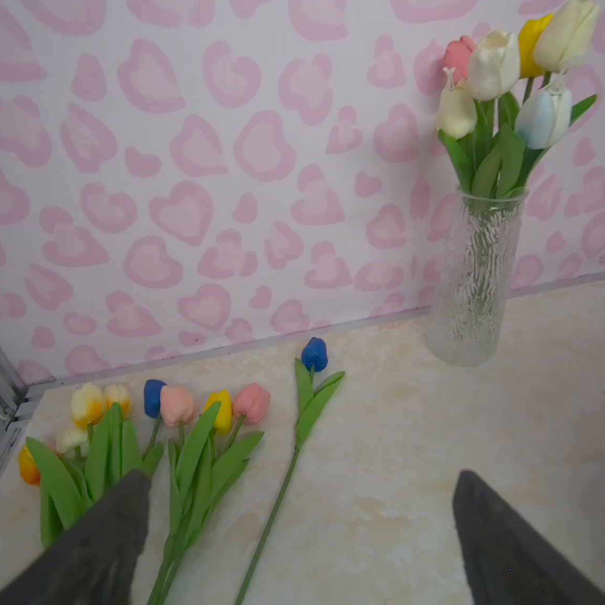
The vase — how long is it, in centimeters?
19.6 cm
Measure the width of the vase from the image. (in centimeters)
7.5 cm
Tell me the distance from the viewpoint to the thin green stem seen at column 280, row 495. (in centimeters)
33.4 cm
